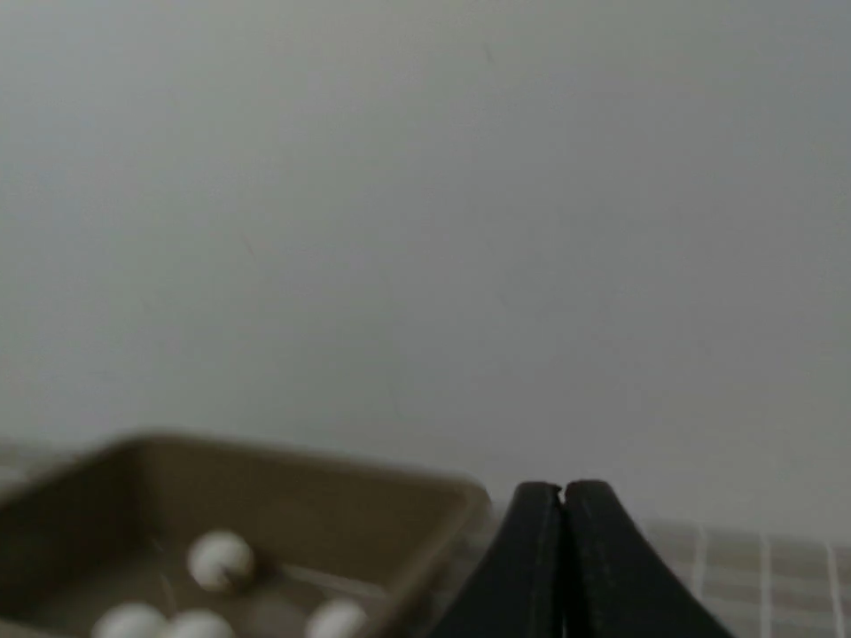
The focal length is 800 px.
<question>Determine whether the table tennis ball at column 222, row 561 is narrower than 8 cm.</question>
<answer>Yes</answer>
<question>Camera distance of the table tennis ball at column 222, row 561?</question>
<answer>56.6 cm</answer>
